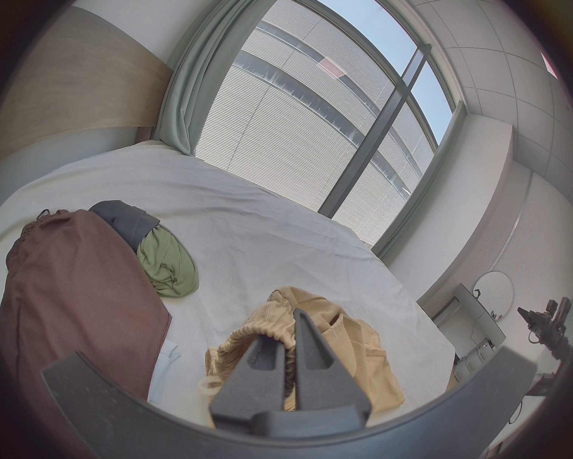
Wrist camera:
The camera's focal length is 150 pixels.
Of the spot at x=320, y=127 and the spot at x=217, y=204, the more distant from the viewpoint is the spot at x=320, y=127.
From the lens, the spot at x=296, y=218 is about 0.909 m away.
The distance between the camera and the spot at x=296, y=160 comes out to 1.238 m.
